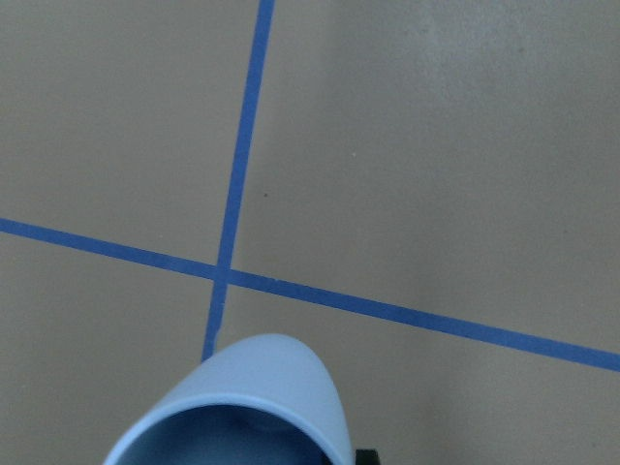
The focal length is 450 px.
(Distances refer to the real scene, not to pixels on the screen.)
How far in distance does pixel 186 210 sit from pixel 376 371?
0.599 ft

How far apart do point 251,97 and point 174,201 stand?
98 millimetres

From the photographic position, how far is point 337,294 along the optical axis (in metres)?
0.32

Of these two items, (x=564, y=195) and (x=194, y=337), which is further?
(x=194, y=337)

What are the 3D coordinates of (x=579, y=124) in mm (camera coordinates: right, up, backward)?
(170, 67, -281)

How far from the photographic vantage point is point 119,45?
13.80 inches

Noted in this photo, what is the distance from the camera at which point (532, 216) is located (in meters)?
0.29

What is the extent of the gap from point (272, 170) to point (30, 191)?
0.689ft

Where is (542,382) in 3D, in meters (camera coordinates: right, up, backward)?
(0.149, -0.098, -0.288)

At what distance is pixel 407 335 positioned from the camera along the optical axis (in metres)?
0.31

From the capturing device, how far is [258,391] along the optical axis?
0.424 feet

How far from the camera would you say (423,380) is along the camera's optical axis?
0.997ft

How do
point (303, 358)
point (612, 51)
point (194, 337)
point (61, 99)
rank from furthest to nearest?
point (61, 99) → point (194, 337) → point (612, 51) → point (303, 358)

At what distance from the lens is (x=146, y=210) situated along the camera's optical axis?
0.35 m

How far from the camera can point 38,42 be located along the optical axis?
36.7 centimetres

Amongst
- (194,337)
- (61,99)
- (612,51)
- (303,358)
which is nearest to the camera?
(303,358)

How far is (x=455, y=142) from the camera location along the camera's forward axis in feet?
0.97

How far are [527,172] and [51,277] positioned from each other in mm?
369

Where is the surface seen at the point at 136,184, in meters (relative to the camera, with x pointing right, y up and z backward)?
(-0.136, 0.036, -0.349)

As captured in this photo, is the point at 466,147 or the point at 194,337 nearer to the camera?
the point at 466,147

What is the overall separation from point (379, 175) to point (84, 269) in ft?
0.80

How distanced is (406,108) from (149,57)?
20.0 cm

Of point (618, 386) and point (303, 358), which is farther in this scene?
point (618, 386)
